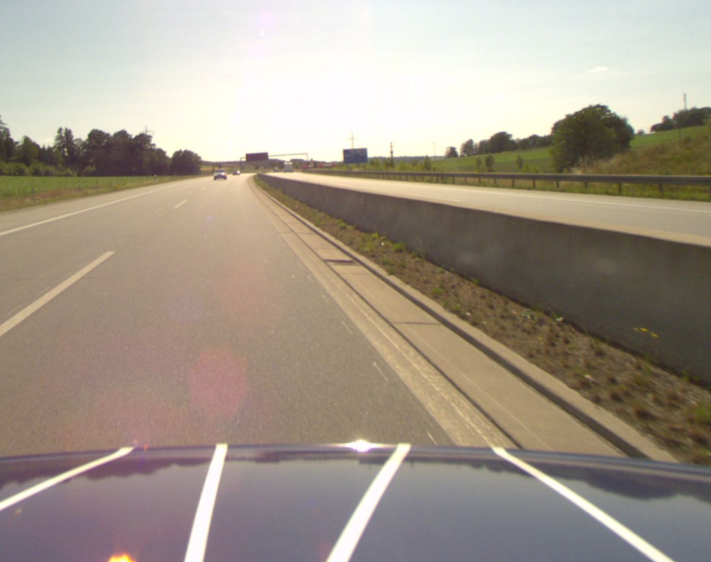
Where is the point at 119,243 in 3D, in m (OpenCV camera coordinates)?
(-5.41, -0.75, 11.55)

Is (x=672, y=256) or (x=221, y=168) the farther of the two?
(x=221, y=168)

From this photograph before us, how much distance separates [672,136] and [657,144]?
1125 millimetres

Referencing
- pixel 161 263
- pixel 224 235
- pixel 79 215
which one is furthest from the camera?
pixel 79 215

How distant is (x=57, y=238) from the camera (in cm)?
1227

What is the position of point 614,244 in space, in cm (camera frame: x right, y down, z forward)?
(423, -74, 1077)

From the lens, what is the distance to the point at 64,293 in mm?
6883

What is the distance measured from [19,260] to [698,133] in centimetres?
3127

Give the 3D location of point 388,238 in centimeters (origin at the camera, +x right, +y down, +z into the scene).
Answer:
(49, -81, 1059)

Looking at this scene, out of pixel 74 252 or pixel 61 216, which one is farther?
pixel 61 216

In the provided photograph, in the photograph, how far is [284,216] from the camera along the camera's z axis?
59.9 ft

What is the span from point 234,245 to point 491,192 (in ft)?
62.5

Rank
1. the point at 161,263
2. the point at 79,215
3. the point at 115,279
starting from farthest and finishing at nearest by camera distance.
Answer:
the point at 79,215 → the point at 161,263 → the point at 115,279

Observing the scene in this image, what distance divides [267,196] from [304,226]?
50.0 feet

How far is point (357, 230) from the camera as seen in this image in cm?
1269

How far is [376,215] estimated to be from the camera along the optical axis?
11.8m

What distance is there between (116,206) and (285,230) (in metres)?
12.3

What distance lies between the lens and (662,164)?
2857 cm

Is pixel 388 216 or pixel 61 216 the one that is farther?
pixel 61 216

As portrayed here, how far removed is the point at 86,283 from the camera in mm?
7523

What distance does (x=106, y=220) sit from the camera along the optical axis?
16758 millimetres

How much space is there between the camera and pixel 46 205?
23.6 meters

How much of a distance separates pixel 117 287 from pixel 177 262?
2.00 meters
